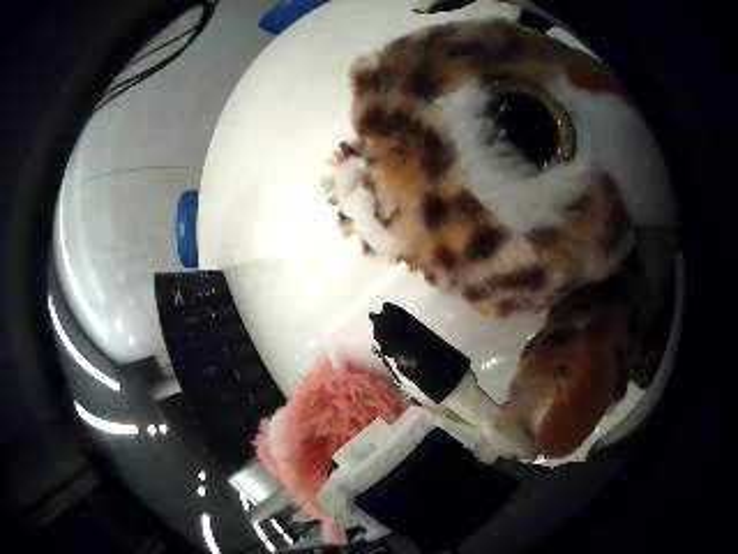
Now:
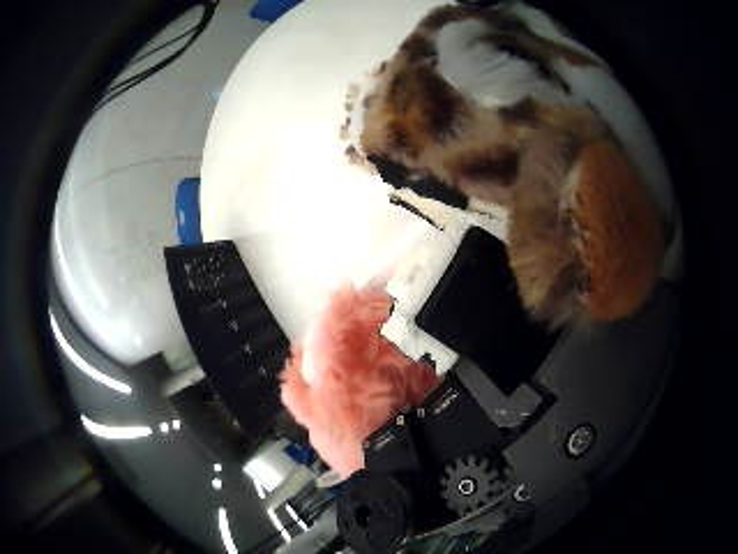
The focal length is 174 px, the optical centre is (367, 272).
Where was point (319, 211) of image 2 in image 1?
[299, 267]
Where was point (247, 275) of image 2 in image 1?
[234, 308]
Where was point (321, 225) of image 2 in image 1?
[300, 282]
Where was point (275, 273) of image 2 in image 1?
[259, 313]
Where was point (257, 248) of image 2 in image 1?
[244, 283]
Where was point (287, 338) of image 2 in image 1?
[268, 374]
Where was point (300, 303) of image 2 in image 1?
[282, 348]
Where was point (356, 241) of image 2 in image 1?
[332, 308]
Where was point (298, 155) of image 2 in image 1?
[282, 201]
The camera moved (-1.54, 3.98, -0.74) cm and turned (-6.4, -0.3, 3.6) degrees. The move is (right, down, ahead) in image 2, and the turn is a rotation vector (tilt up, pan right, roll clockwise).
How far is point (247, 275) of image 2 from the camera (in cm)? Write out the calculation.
Same point in image 1: (234, 308)
Lens distortion: too large to triangulate
Estimated depth ~ 27.2 cm
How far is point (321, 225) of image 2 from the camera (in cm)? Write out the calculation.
Same point in image 1: (300, 282)
Lens distortion: small
Corrected for the turn = (300, 282) rotated by (6.4, 0.3, -3.6) degrees = (301, 267)
Parallax in y = 267 - 225 = 42 px
Pixels from centre = 267 - 272 = -5 px
Depth = (focal length * move down - pixels from centre * move ahead) / parallax = (174 * 3.98 - (-5) * (-0.74)) / 42 = (692.52 - 3.7) / 42 = 688.82 / 42 = 16.4 cm
